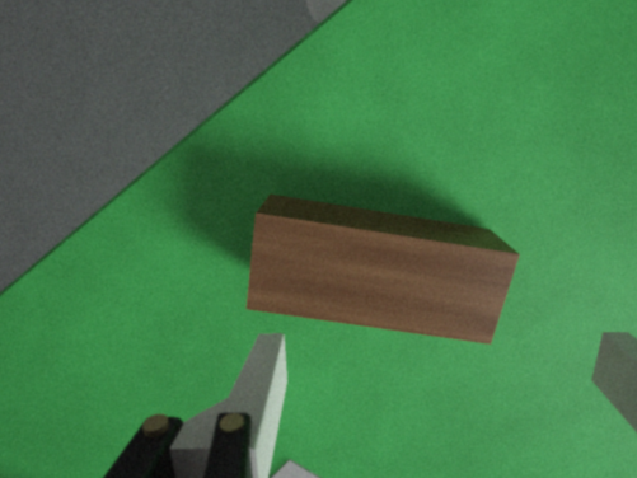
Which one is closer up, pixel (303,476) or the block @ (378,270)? the block @ (378,270)
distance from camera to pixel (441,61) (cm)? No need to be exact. 18 cm
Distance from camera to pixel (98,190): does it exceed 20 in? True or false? true
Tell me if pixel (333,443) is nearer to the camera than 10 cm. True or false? false
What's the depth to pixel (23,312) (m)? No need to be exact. 0.23 m
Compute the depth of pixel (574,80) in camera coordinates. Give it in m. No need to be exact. 0.18 m
